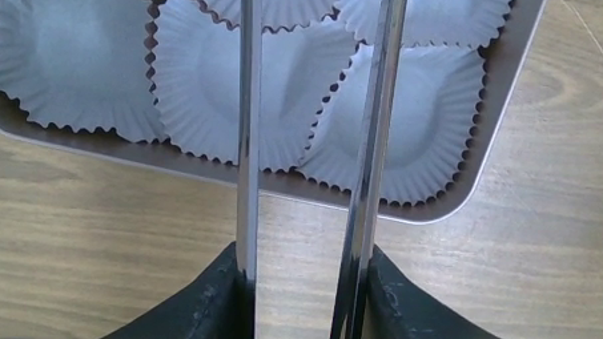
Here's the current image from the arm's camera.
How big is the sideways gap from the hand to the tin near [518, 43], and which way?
It's 0.076 meters right.
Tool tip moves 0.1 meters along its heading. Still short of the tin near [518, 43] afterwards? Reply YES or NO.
NO
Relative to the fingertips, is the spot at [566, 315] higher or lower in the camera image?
In the camera image, the spot at [566, 315] appears lower than the fingertips.
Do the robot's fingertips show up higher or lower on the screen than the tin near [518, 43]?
In the image, the robot's fingertips appear lower than the tin near [518, 43].
